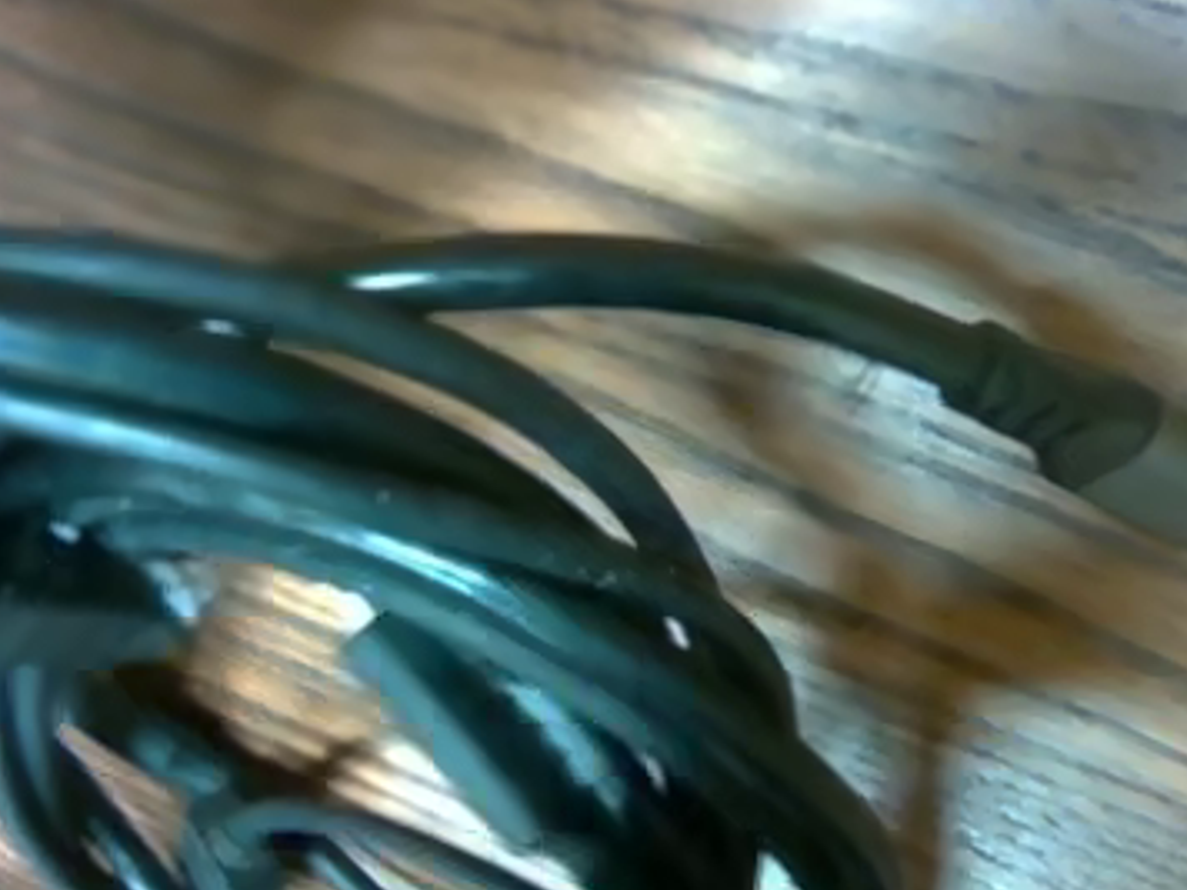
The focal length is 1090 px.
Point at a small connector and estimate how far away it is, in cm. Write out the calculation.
Position in the image: (1128, 448)
Opposite edges: (1087, 497), (1149, 391)
Apparent span = sqrt((1149 - 1087)**2 + (497 - 391)**2) = 123 px
Actual span ~ 1.2 cm
Depth = focal length * actual span / apparent span = 1090 * 1.2 / 123 = 10.6 cm
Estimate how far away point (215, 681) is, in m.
0.148
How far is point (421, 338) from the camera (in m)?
0.081
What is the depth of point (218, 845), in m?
0.148
